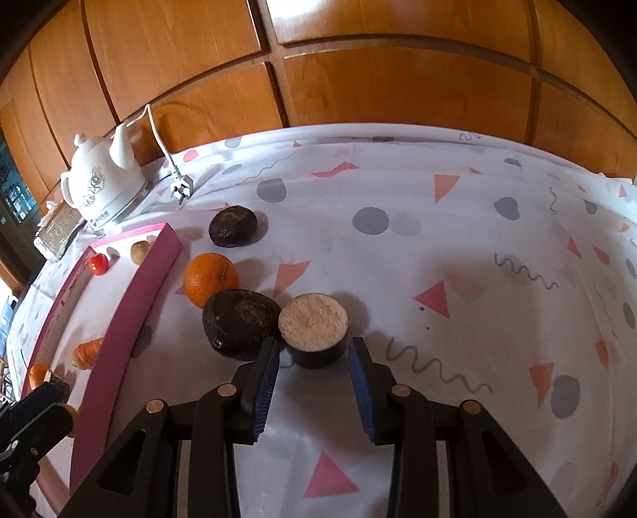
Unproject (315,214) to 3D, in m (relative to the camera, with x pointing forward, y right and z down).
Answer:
(0.213, 0.003, -0.056)

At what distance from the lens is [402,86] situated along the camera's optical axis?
0.24 m

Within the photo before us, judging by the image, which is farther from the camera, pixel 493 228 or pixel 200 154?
pixel 200 154

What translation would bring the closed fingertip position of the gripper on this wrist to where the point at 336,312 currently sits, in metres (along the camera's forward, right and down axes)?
(-0.004, 0.011, -0.019)

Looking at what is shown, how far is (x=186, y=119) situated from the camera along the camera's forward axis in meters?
0.33

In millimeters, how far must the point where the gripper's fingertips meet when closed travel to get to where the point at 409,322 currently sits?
58

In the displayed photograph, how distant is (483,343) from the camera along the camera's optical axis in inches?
4.67

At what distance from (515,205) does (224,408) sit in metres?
0.27

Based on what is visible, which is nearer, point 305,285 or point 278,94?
point 305,285

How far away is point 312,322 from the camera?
12.2 cm

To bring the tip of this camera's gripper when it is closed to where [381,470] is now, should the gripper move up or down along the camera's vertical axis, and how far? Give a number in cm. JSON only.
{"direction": "down", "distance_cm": 5.6}

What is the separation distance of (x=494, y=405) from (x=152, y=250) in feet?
0.87

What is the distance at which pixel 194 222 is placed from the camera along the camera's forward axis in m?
0.23

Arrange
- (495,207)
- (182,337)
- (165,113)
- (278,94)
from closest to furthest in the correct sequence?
(182,337), (495,207), (278,94), (165,113)

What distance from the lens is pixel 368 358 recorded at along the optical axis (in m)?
0.10

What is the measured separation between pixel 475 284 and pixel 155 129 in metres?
0.40

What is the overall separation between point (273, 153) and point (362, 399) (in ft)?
1.08

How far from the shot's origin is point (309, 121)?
0.31 metres

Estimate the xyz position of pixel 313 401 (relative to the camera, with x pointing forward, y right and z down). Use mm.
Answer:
(119, 0, 65)

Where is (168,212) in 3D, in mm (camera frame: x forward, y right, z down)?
(240, -166, -75)

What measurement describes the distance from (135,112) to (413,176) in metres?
0.53

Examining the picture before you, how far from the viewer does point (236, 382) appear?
0.278 ft

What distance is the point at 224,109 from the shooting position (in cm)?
31.0

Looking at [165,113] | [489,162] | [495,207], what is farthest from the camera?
[165,113]

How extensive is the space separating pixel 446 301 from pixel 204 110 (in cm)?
43.6

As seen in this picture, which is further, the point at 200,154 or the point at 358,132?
the point at 200,154

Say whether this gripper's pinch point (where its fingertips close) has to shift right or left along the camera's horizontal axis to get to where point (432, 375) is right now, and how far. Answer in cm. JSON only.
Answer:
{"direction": "right", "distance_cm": 6.4}
